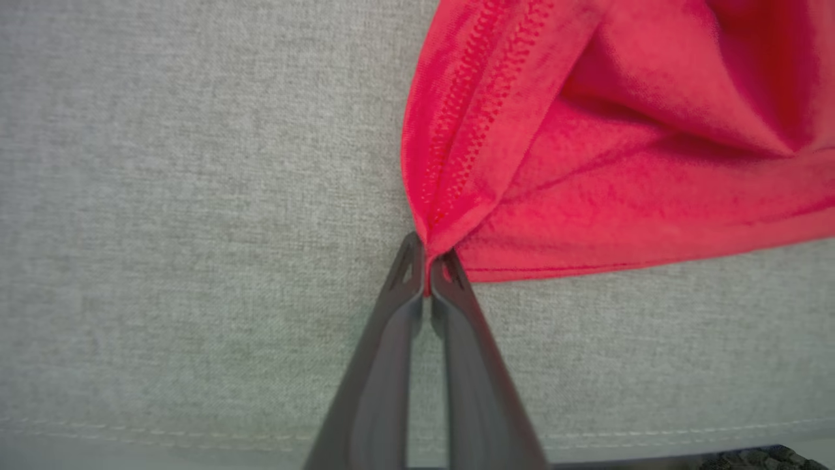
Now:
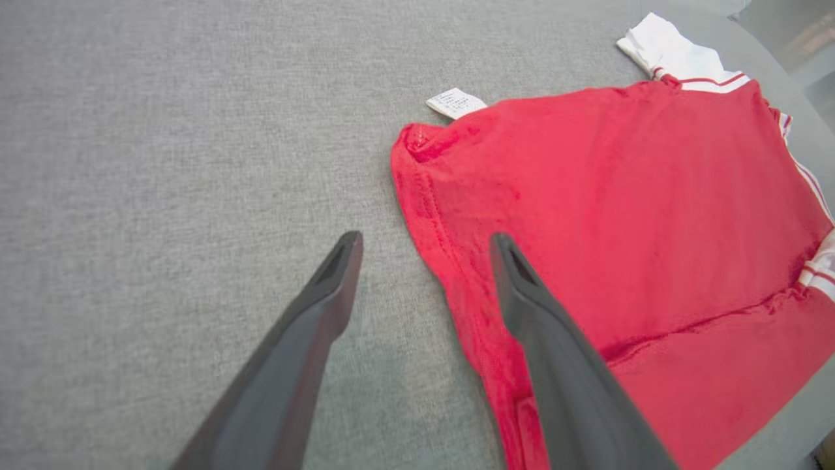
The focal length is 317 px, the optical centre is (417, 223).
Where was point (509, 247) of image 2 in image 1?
moved
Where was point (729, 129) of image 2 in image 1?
out of view
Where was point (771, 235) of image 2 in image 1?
out of view
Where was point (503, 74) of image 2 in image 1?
out of view
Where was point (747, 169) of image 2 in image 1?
out of view
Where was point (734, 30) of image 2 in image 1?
out of view
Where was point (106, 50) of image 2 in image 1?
out of view
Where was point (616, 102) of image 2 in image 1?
out of view
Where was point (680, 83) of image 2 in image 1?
out of view
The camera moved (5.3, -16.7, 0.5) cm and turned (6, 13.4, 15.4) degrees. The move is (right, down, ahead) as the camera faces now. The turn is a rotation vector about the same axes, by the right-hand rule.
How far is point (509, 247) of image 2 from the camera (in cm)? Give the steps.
In image 1: it moved, so can't triangulate
Depth ≈ 9.6 cm
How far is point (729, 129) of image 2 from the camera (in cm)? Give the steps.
In image 1: out of view, so can't triangulate
Depth ≈ 27.9 cm
